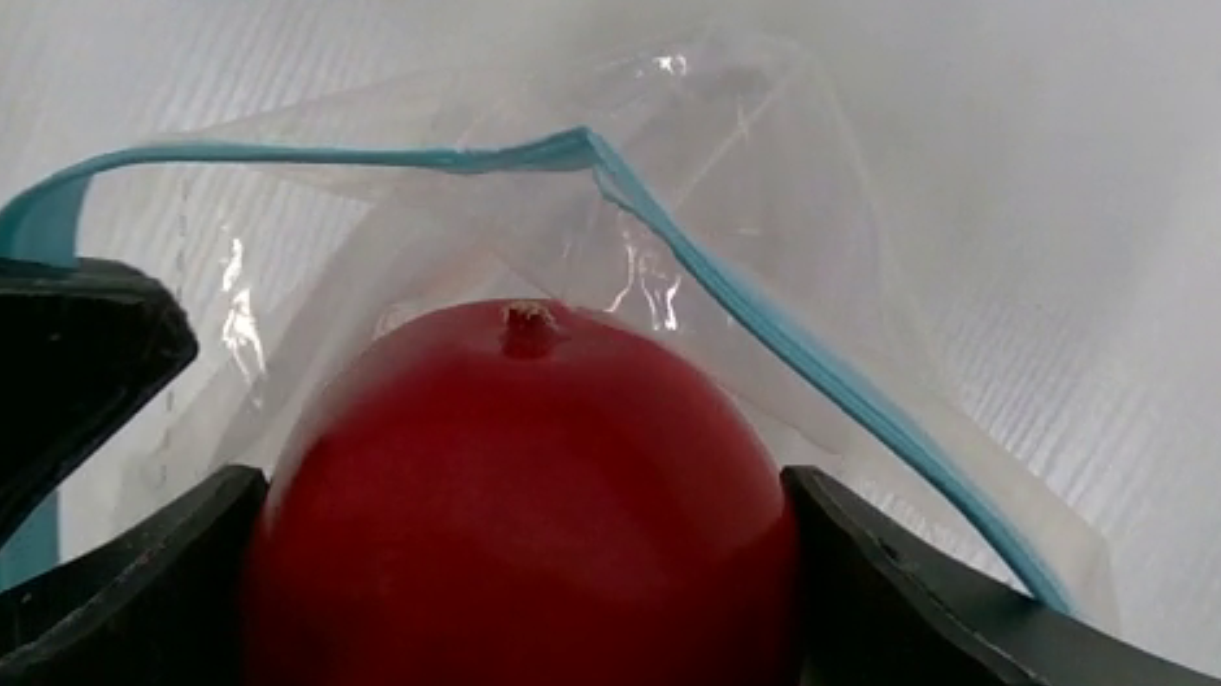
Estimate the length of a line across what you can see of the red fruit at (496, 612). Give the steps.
Physical span ≈ 6.2 cm
Endpoints: (242, 608), (793, 617)
Span in pixels = √((793 - 242)² + (617 - 608)²) = 551 px
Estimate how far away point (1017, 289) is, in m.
0.218
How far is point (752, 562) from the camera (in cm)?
11.2
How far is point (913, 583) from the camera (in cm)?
10.0
